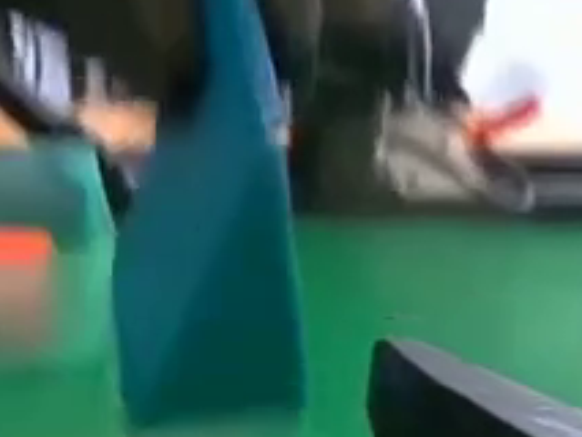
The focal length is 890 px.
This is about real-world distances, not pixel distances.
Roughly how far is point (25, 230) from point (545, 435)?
41.7 cm

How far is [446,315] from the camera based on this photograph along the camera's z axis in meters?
0.478

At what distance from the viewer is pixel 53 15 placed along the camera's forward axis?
0.378 feet

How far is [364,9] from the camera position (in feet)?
1.613

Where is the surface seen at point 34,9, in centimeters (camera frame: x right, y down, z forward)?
(-3.6, -2.9, 12.1)

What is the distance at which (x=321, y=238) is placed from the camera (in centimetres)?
53.8

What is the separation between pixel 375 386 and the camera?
11.3 centimetres

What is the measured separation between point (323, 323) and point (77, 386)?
0.428 ft

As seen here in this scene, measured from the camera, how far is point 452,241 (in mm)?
544

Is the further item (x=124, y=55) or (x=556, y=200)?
(x=556, y=200)

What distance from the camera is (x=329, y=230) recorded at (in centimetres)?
54.9

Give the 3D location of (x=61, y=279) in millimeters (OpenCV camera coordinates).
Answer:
(-104, 28, 395)

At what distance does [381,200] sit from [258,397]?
455 millimetres

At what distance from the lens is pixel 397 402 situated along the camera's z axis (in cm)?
10.7

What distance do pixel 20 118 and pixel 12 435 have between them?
8.41 inches

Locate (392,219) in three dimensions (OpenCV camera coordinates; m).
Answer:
(0.056, 0.001, 0.563)

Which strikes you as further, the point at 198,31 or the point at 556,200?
the point at 556,200

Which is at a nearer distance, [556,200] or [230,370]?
[230,370]

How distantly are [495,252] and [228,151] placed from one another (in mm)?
454

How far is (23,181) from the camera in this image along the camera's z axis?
0.465 meters
